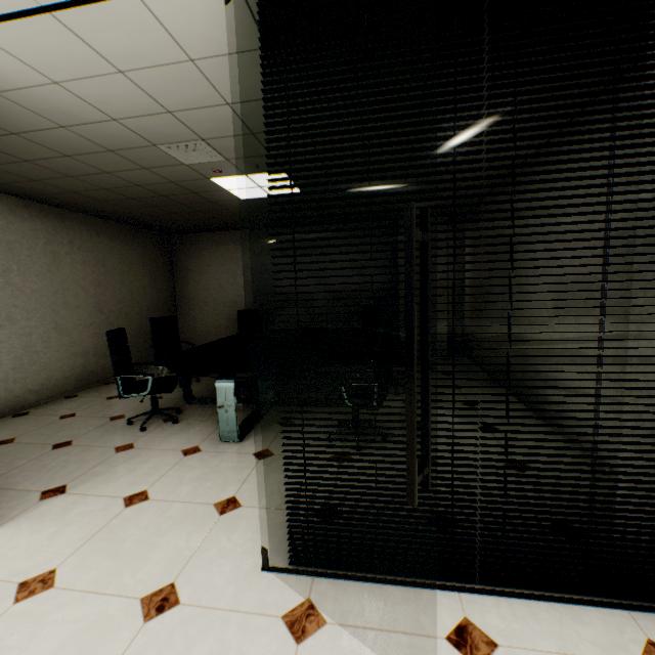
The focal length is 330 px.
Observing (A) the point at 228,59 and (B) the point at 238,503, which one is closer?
(A) the point at 228,59

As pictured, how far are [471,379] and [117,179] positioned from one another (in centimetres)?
466

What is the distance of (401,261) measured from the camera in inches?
268

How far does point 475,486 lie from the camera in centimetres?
164

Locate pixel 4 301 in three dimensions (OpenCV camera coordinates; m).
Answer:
(-4.39, -0.35, 4.45)

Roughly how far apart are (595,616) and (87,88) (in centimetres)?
426

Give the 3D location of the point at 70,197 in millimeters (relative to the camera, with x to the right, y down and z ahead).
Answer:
(-3703, -1877, 4711)

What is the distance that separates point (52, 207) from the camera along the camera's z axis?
5.13m

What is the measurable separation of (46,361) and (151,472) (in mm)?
3526

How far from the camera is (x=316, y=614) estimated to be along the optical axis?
5.16 feet

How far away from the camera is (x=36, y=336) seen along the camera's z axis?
15.9ft

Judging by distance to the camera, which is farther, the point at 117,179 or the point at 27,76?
the point at 117,179

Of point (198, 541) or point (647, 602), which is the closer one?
point (647, 602)

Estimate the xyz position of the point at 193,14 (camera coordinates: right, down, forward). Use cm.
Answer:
(-70, -164, 172)

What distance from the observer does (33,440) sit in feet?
12.0

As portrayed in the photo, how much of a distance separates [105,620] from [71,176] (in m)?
4.46

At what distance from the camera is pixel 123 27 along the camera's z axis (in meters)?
1.78

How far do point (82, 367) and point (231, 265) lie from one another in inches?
144

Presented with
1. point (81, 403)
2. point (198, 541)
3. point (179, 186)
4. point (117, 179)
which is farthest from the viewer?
point (81, 403)

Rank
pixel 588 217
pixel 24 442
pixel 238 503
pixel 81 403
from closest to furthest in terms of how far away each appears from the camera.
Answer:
pixel 238 503
pixel 588 217
pixel 24 442
pixel 81 403

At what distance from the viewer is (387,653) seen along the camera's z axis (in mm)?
1394

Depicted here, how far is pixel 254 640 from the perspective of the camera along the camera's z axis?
1467mm

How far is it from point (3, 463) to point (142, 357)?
3.98m
